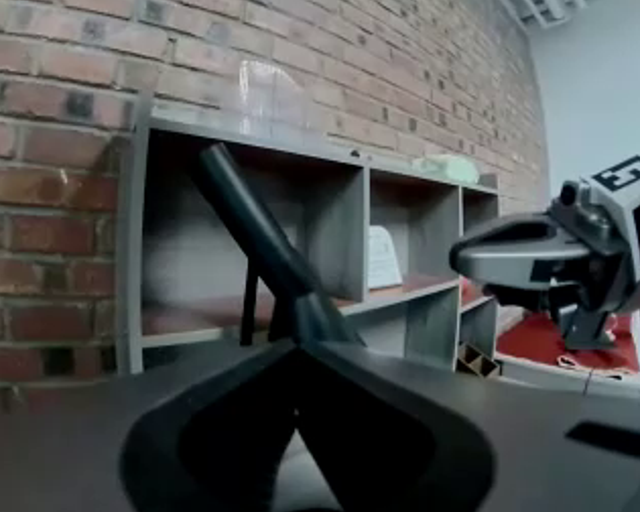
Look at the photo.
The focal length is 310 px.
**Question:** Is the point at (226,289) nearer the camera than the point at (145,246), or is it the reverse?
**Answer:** the point at (145,246)

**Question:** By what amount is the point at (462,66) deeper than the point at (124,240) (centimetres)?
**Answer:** 67 centimeters

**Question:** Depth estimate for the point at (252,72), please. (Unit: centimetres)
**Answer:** 34 centimeters

